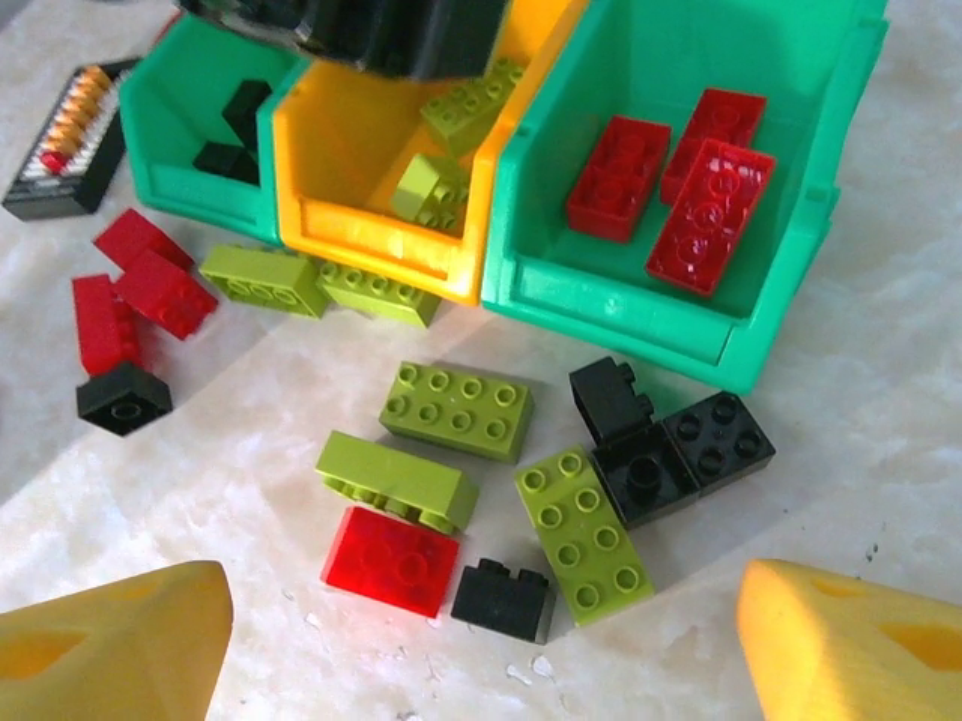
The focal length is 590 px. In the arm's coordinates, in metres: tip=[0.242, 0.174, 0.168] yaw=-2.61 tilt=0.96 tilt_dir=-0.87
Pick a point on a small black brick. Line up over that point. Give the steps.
Small black brick: pixel (504, 597)
Going straight down, the gripper lands at: (579, 644)
Offset right in the image ≈ -0.023 m
Offset up in the image ≈ 0.015 m
Image right, in the arm's axes = (cos(yaw), sin(yaw)) = (cos(-2.61), sin(-2.61)) = (-0.862, -0.507)
Image up, in the arm's axes = (-sin(yaw), cos(yaw)) = (0.507, -0.862)
Move = offset right × image right + offset up × image up = -0.023 × (-0.862, -0.507) + 0.015 × (0.507, -0.862) = (0.027, -0.001) m
New position = tip + move = (0.242, 0.174) + (0.027, -0.001) = (0.269, 0.173) m
Length of the move = √(0.027² + (-0.001)²) = 0.027 m
Lined up before moving (within 0.02 m)? 0.027 ≥ 0.02, so no
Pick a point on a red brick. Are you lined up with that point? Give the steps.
Red brick: pixel (391, 559)
Going straight down, the gripper lands at: (579, 644)
Offset right in the image ≈ -0.071 m
Offset up in the image ≈ 0.031 m
Image right, in the arm's axes = (cos(yaw), sin(yaw)) = (cos(-2.61), sin(-2.61)) = (-0.862, -0.507)
Image up, in the arm's axes = (-sin(yaw), cos(yaw)) = (0.507, -0.862)
Move = offset right × image right + offset up × image up = -0.071 × (-0.862, -0.507) + 0.031 × (0.507, -0.862) = (0.077, 0.009) m
New position = tip + move = (0.242, 0.174) + (0.077, 0.009) = (0.319, 0.183) m
Length of the move = √(0.077² + 0.009²) = 0.078 m
Lined up (within 0.02 m)? 0.078 ≥ 0.02, so no
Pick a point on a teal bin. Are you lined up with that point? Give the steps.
Teal bin: pixel (632, 293)
Going straight down, the gripper lands at: (579, 644)
Offset right in the image ≈ 0.037 m
Offset up in the image ≈ 0.126 m
Image right, in the arm's axes = (cos(yaw), sin(yaw)) = (cos(-2.61), sin(-2.61)) = (-0.862, -0.507)
Image up, in the arm's axes = (-sin(yaw), cos(yaw)) = (0.507, -0.862)
Move = offset right × image right + offset up × image up = 0.037 × (-0.862, -0.507) + 0.126 × (0.507, -0.862) = (0.032, -0.127) m
New position = tip + move = (0.242, 0.174) + (0.032, -0.127) = (0.274, 0.047) m
Length of the move = √(0.032² + (-0.127)²) = 0.131 m
Lined up (within 0.02 m)? 0.131 ≥ 0.02, so no
